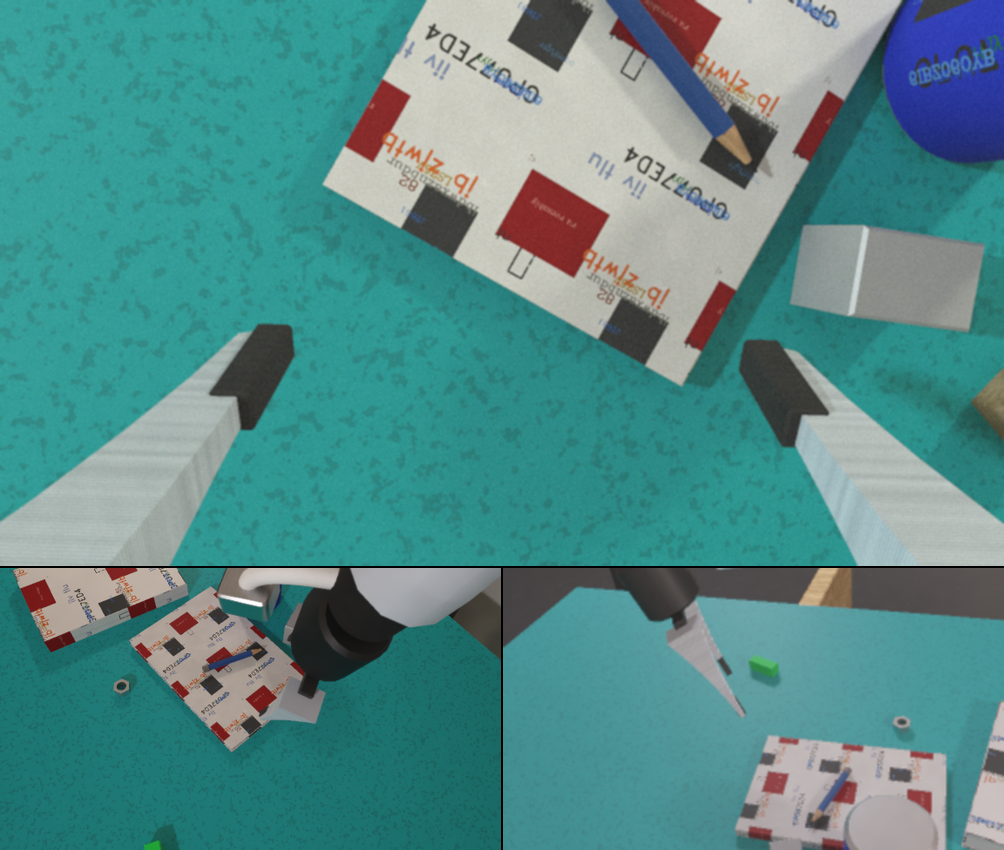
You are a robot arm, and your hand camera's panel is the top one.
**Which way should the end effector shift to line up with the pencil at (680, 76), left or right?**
Going by the photo, right.

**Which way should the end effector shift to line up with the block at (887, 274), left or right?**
Going by the photo, right.

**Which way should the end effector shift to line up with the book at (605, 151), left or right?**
Going by the photo, right.

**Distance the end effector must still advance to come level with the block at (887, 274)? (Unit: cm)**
About 10.6 cm, forward only.

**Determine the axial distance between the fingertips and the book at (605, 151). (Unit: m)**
Around 0.133 m to go.

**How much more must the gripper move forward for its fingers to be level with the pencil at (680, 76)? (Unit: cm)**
Something like 13.6 cm.

